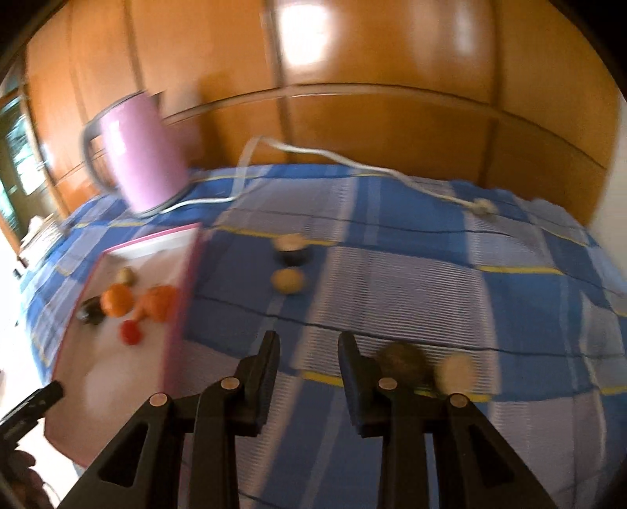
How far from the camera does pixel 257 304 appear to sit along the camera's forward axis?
9.24 inches

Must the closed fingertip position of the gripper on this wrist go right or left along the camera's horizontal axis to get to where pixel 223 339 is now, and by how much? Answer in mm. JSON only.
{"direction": "left", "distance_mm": 80}

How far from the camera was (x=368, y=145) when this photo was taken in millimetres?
395

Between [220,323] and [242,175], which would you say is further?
[242,175]

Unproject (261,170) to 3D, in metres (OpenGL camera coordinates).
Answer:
(-0.093, 0.203, -0.439)

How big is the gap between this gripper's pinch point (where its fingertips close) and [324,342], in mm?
78

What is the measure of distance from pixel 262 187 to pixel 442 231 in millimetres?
296

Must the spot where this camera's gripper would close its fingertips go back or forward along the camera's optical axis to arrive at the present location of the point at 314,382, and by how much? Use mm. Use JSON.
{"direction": "forward", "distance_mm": 47}

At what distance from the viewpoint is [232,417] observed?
0.204ft

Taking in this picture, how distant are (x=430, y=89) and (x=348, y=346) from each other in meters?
0.430

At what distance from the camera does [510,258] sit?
0.219m

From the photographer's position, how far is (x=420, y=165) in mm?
391

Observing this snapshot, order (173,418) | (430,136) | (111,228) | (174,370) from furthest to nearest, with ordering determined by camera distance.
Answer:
(111,228)
(430,136)
(174,370)
(173,418)

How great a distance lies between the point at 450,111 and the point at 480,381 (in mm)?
414

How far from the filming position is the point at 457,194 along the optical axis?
0.343 meters

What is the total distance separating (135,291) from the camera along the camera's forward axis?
25.3cm

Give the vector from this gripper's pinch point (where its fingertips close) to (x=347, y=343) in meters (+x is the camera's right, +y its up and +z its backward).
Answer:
(0.016, 0.005, 0.026)

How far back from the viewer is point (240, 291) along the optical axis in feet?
0.810

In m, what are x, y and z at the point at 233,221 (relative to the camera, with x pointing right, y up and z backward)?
(-0.109, 0.076, -0.333)

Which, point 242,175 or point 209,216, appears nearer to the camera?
point 209,216

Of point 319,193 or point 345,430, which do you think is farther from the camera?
point 319,193

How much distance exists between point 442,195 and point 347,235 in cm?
18.9

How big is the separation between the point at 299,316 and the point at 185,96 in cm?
54.3

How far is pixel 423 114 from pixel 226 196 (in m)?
0.378

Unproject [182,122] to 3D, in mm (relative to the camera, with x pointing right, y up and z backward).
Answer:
(-302, 364, -437)

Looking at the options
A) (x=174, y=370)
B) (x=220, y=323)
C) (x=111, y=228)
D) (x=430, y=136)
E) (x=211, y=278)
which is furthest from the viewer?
(x=111, y=228)

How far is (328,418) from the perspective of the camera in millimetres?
155
